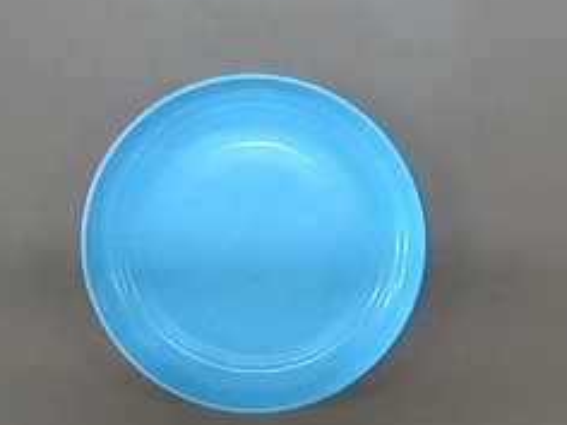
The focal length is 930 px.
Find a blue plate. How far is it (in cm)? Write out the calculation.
Pixel: (253, 238)
Opposite edges: (82, 243), (424, 243)
Size in the image = 424 − 82 = 342 px
Real size ≈ 19.5 cm
Distance from the camera = focal length × real size / size in the image = 930 × 19.5 / 342 = 53.0 cm
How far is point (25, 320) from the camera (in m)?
0.56
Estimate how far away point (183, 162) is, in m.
0.54
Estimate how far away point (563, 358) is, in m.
0.57
